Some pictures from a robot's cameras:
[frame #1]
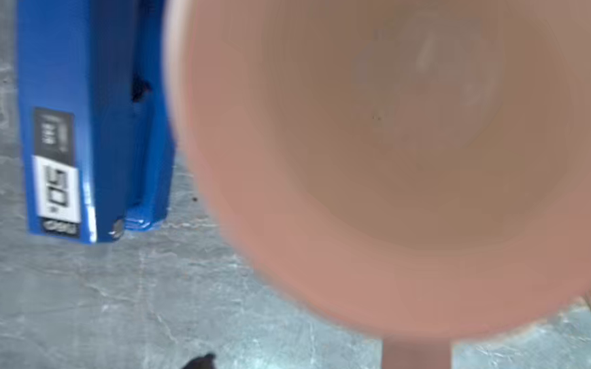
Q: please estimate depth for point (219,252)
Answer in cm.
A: 20.1 centimeters.
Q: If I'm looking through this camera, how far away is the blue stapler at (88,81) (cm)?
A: 15.4 centimeters.
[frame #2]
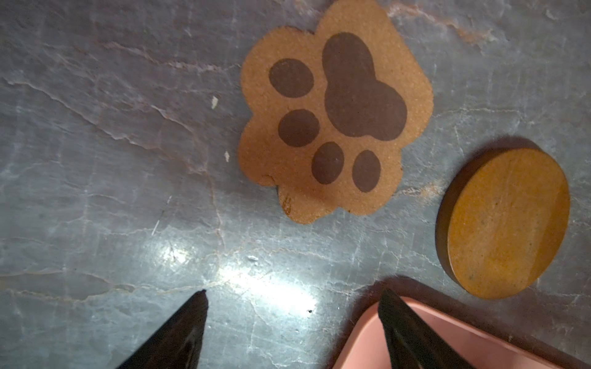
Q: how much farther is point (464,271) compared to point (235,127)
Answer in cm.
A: 3.0 centimeters.
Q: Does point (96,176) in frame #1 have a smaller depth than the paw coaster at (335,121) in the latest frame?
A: No.
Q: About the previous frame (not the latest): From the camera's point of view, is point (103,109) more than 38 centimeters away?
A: No.
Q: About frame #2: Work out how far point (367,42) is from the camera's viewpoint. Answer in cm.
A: 12.7 centimeters.
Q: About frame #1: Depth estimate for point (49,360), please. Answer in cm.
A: 22.7 centimeters.
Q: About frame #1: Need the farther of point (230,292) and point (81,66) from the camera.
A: Point (230,292).
